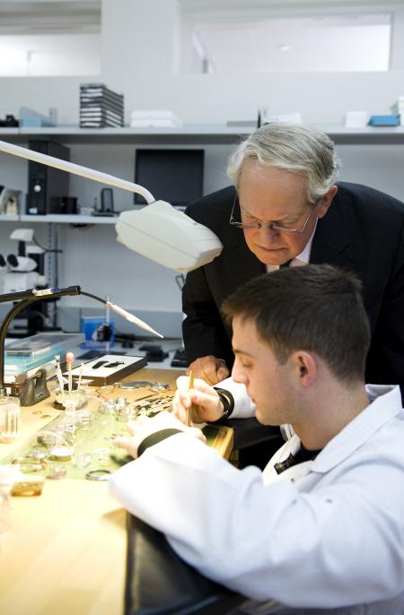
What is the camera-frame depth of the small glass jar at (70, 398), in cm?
150.6
